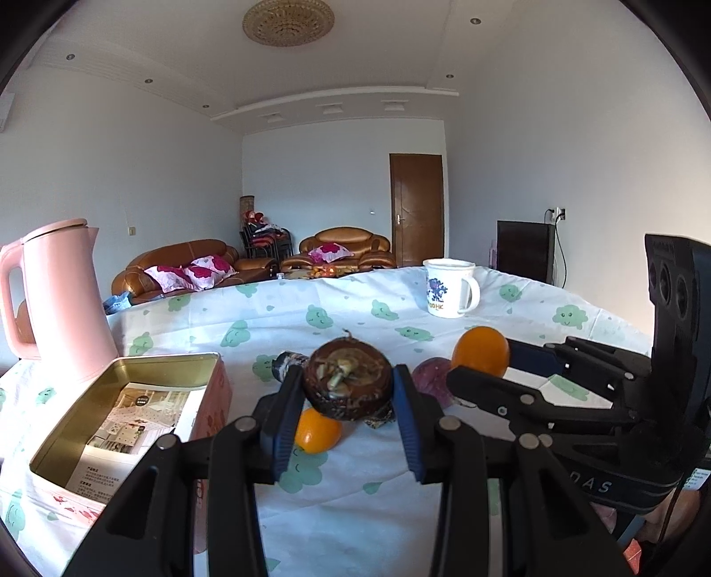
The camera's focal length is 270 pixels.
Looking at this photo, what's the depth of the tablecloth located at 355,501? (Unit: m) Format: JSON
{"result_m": 0.143}
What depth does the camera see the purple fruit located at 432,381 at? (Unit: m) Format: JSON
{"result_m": 0.217}
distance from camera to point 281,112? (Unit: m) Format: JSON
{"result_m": 3.337}
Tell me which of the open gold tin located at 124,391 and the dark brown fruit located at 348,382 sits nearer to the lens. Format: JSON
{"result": "dark brown fruit"}
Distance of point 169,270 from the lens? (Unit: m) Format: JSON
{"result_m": 2.110}
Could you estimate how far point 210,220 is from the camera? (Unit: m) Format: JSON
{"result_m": 3.486}
